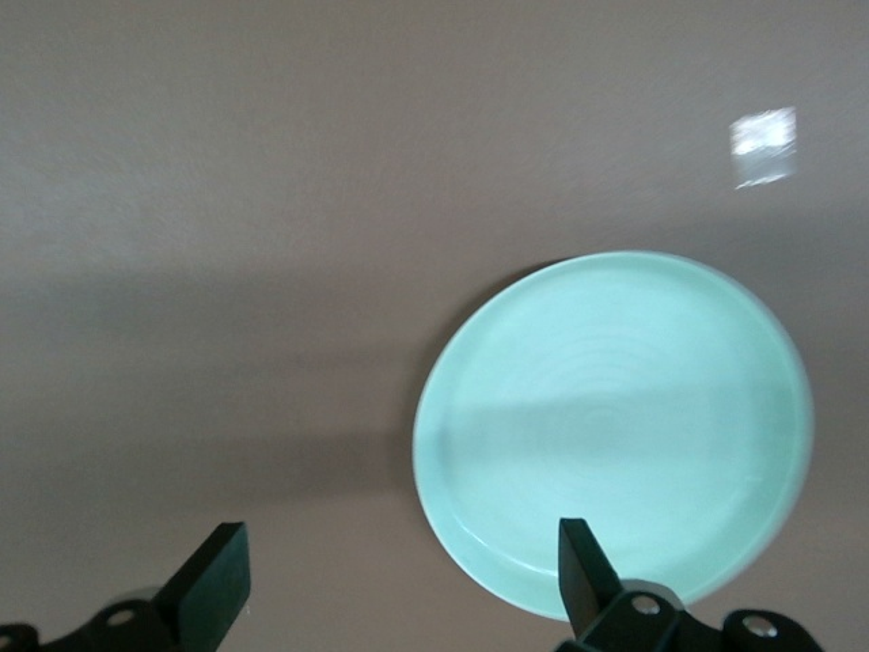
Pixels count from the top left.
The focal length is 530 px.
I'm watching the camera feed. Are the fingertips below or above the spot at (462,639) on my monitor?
Above.
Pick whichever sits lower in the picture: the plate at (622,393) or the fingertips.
The fingertips.
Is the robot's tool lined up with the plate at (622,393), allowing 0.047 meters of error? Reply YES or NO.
NO
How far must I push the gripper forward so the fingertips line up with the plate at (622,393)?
Roughly 9.5 centimeters.
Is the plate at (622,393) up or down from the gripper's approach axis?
Up.
